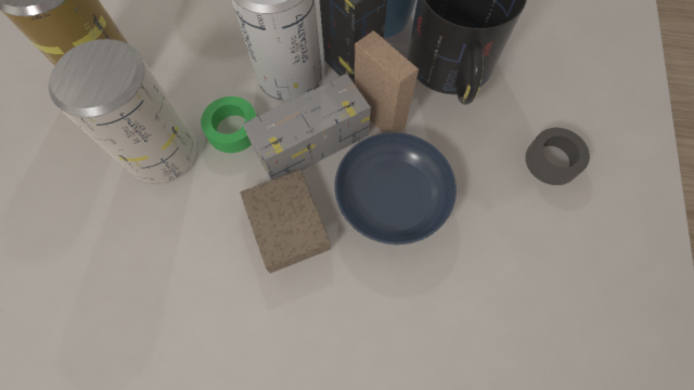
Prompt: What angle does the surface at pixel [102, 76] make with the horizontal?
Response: approx. 0 deg

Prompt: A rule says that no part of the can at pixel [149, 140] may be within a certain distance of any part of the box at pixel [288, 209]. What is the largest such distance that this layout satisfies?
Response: approx. 6.2 cm

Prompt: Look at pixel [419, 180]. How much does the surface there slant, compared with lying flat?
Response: approx. 0 deg

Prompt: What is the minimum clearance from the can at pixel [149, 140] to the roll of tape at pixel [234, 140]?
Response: approx. 1.1 cm

